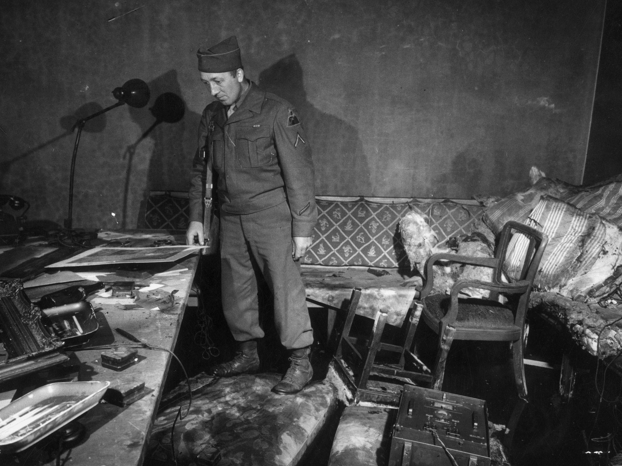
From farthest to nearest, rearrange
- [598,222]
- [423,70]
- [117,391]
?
[423,70] > [598,222] > [117,391]

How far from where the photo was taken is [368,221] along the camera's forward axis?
4.31 metres

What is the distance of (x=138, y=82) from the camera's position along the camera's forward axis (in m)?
3.54

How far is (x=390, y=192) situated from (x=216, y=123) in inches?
85.9

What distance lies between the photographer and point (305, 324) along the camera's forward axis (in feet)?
9.92

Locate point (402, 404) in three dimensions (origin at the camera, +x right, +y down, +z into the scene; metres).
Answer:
(0.46, 0.87, 2.31)

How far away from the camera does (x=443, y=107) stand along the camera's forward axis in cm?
445

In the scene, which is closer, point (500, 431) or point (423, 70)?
point (500, 431)

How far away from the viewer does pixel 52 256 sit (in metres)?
2.80

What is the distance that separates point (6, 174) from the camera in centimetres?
435

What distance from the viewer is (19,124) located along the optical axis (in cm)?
427

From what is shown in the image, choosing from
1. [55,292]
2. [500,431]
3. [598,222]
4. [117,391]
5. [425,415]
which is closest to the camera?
[117,391]

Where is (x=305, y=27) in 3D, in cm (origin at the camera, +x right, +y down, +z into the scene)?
(-5, -191, 428)

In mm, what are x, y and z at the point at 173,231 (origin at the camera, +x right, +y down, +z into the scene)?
(-1114, -15, 3731)

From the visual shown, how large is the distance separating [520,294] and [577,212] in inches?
37.6

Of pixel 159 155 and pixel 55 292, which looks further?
pixel 159 155

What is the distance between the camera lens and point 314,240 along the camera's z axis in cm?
434

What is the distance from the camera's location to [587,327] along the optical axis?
3.00m

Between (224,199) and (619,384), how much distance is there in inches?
110

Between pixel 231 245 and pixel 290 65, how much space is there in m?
2.14

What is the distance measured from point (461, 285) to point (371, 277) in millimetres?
1194

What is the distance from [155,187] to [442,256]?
2798 mm

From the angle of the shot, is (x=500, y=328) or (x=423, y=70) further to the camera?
(x=423, y=70)
